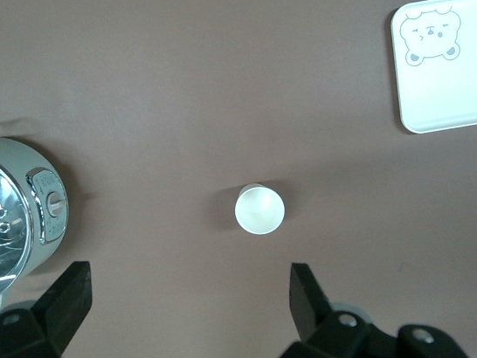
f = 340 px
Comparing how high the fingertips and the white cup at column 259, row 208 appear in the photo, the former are lower.
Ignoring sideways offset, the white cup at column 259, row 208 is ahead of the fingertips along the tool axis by 38.6 cm.
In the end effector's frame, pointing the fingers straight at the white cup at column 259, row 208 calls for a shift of 8.9 cm right and 6.2 cm down.
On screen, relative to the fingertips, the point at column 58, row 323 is lower.
